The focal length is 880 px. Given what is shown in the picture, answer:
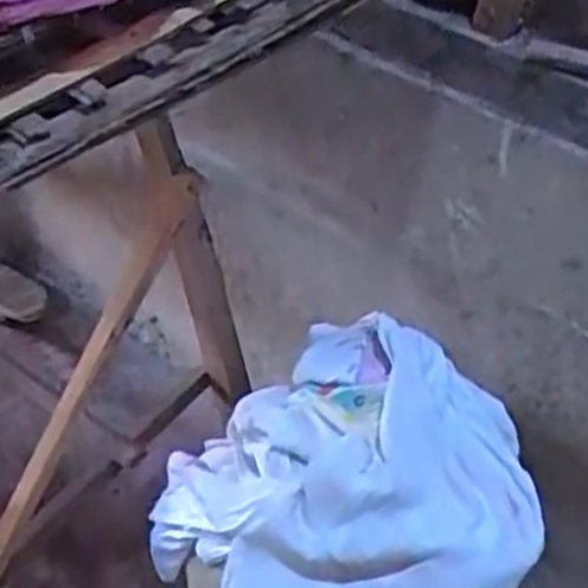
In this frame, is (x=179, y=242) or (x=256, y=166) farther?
(x=256, y=166)

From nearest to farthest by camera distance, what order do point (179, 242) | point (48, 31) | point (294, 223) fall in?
point (48, 31) → point (179, 242) → point (294, 223)

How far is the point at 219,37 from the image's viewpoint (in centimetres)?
65.0

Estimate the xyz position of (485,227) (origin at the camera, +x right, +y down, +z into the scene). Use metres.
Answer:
(0.231, -0.081, 1.063)

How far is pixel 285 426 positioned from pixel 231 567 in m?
0.18

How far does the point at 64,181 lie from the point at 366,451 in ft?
2.58

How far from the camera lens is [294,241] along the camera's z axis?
4.473ft

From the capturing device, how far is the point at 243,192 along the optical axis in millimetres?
1284

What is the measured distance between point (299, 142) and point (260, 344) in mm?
403

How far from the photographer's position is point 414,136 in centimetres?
118.3

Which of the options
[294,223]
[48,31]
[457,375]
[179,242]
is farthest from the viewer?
[294,223]

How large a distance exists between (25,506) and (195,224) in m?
0.38

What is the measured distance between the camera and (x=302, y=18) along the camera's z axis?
2.265 ft

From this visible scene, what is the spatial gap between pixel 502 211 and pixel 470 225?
5.0 cm

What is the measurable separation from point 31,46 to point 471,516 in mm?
780

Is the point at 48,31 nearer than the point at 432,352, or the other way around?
the point at 48,31

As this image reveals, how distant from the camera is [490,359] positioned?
45.21 inches

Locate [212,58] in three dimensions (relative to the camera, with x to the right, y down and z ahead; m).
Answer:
(-0.061, -0.176, 0.652)

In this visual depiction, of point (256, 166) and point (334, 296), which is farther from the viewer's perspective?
point (334, 296)

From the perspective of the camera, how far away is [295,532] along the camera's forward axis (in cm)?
109.1

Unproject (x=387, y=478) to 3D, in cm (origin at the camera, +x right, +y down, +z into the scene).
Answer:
(11.2, 22.1, 107.6)

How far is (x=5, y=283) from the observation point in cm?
177.5

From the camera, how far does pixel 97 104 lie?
568mm
